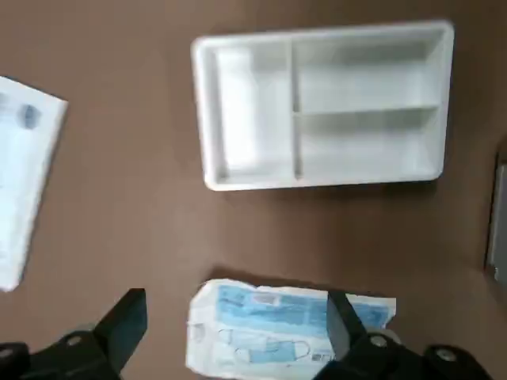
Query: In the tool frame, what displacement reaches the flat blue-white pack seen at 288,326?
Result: 0.045 meters to the right, 0.133 meters down, 0.196 meters forward
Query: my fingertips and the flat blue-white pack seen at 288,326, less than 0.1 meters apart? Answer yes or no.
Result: No
